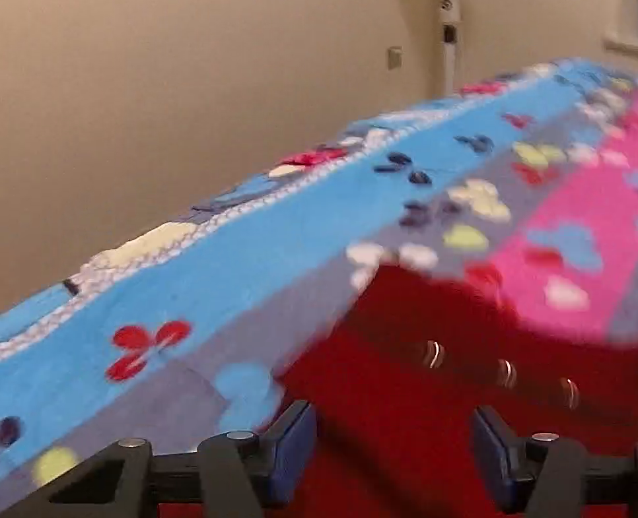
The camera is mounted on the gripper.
Q: How far is the point at (448, 73) from where the picture was taken? Use centimeters. A rough figure will do. Just the number.
A: 179
Q: What's the camera depth reading for the point at (291, 11)? Use centimeters. A rough figure will do. Just the number.
A: 142
Q: Is the point at (315, 55) more distant from the camera than 300 cm? Answer yes or no.
A: No
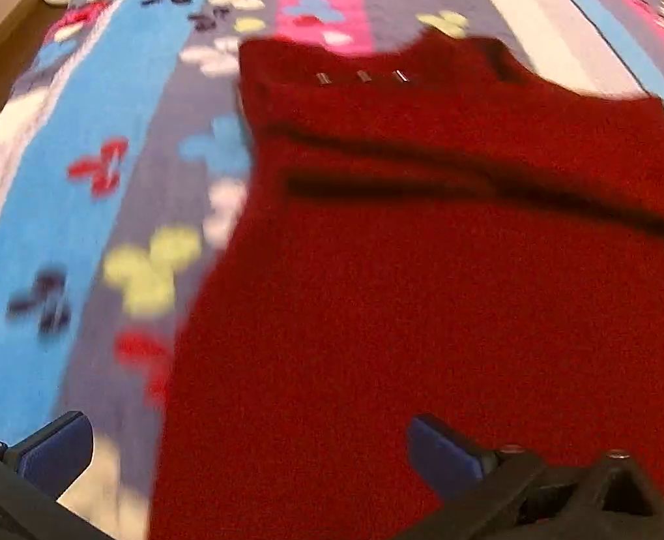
Q: How far is the point at (560, 290) from where the picture was taken? Use centimeters. A rough figure will do. Just the number.
A: 32
Q: What's the camera depth reading for the point at (226, 308)? Use centimeters. A rough figure will do. Just the number.
A: 28
Q: Is the point at (190, 4) more distant from the camera than 130 cm? Answer yes or no.
A: No
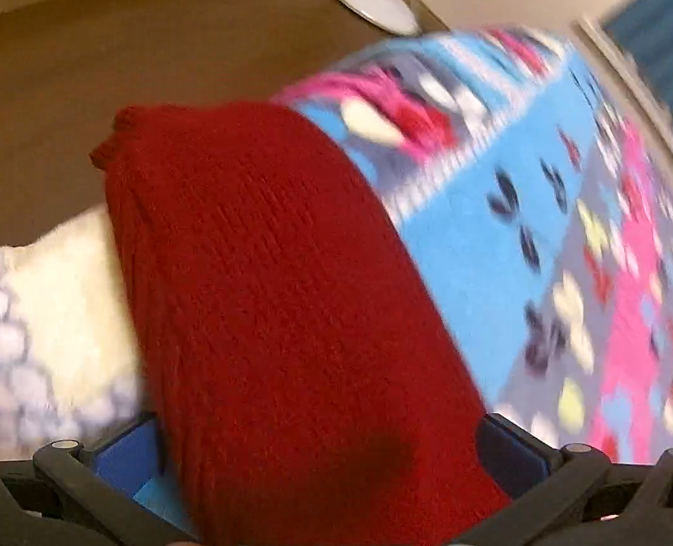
Q: How far is the point at (30, 431) from where the picture was taken? Use centimeters. A rough figure will do. Just the number.
A: 11
Q: What's the camera depth reading for the point at (319, 46)? Use centimeters. A rough figure will do. Just the number.
A: 118
Q: Is the point at (655, 293) more distant from the camera than 90 cm? Answer yes or no.
A: No
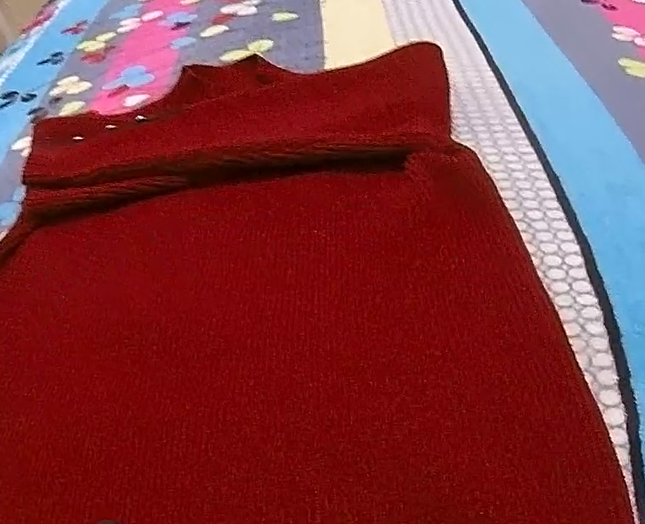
Q: How far is the point at (43, 370) from where the picture was taken? Use centimeters. A rough figure will do. Just the number.
A: 44
Q: What's the camera depth reading for the point at (300, 420)? Use centimeters. A rough figure will do. Just the number.
A: 39
Q: Is the point at (92, 152) more distant from the camera than 44 cm? Answer yes or no.
A: Yes
